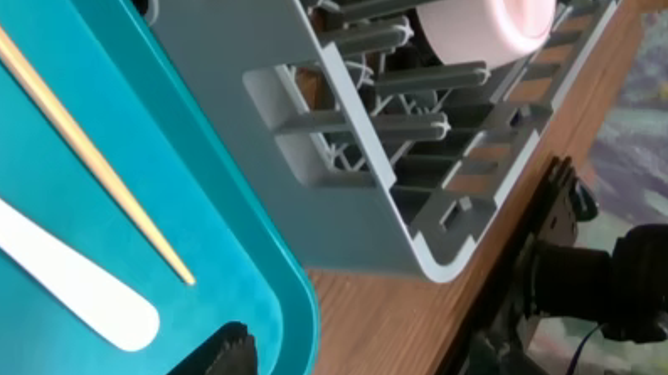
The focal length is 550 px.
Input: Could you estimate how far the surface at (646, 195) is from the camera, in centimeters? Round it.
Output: 106 cm
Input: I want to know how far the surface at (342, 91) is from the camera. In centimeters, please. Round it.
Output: 21 cm
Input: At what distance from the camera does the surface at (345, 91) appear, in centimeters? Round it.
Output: 21 cm
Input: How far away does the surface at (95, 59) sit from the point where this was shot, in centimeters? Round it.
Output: 24 cm
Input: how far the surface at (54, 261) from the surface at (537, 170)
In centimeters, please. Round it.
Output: 48 cm
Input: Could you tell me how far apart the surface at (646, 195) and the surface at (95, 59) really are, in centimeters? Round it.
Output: 111 cm
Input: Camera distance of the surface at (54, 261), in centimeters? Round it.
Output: 23 cm
